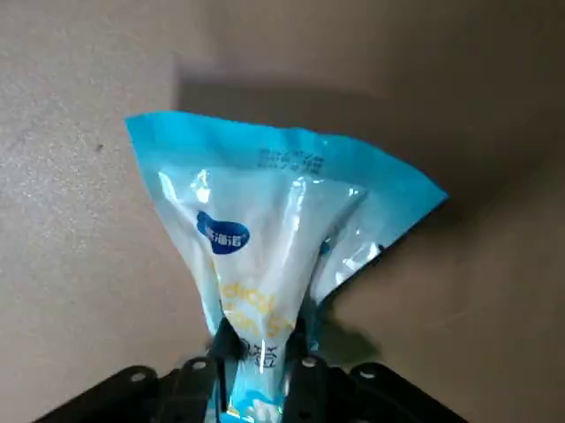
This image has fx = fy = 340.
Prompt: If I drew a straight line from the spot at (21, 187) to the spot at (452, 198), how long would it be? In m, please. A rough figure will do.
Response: About 0.16 meters

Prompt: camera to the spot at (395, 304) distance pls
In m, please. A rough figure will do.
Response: About 0.17 meters

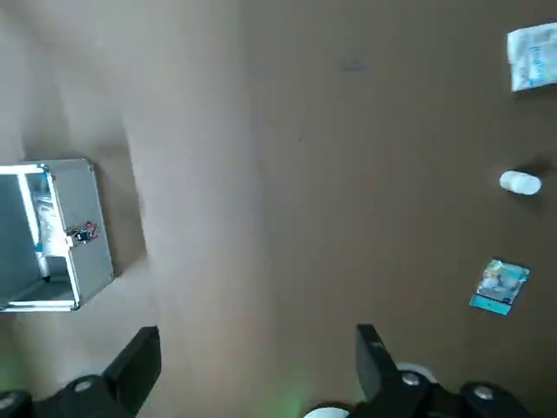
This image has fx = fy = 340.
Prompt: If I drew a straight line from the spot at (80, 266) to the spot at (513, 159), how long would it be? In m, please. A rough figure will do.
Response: About 0.76 meters

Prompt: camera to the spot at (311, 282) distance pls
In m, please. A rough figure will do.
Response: About 0.65 meters

